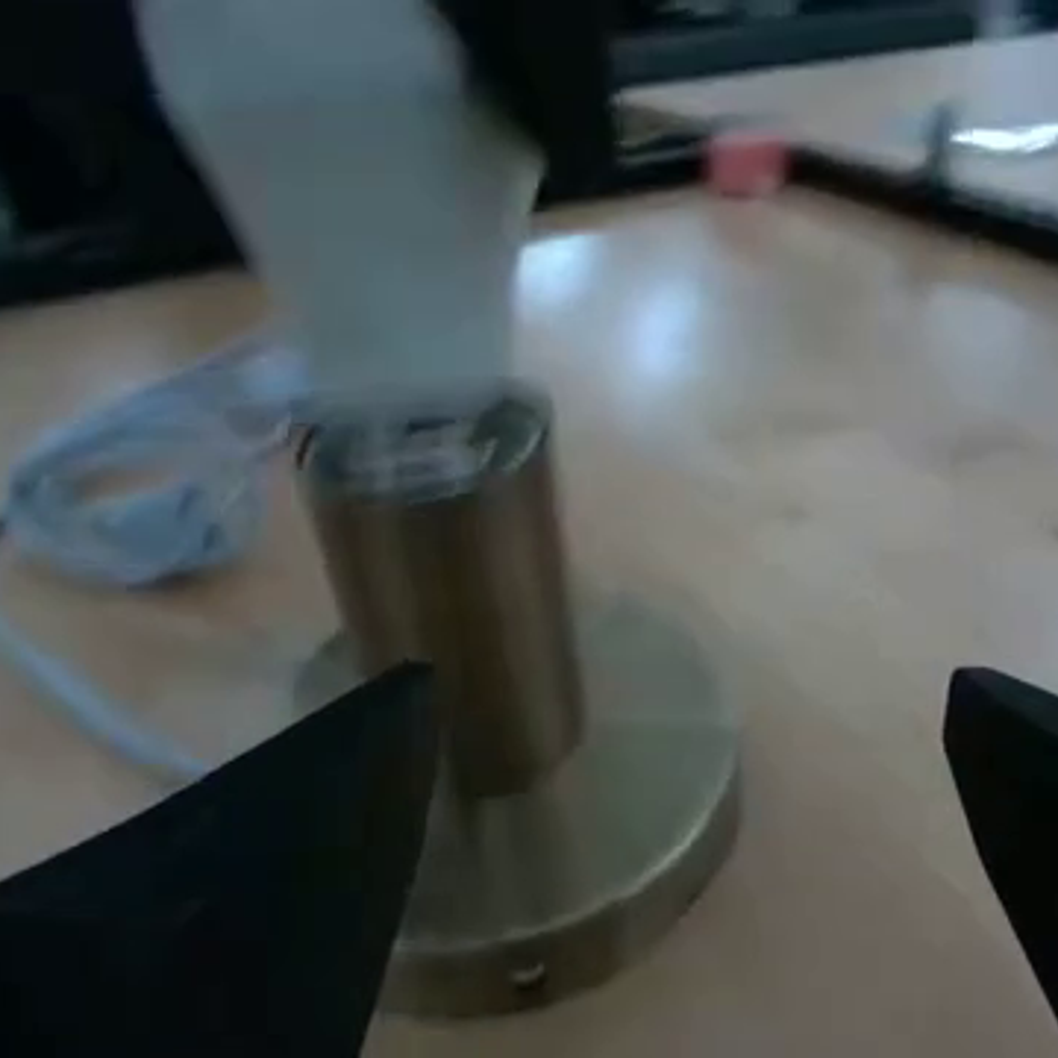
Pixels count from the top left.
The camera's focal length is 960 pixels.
Do you think the cylinder at 430,486 is too wide for the gripper fingers if they open to 1.5 cm? Yes or no?
Yes.
With respect to the cylinder at 430,486, what is the relative position of the bulb at 371,171 along the camera's left/right, up/down and forward/back axes?
0.7 cm left; 4.3 cm up; 0.9 cm back.
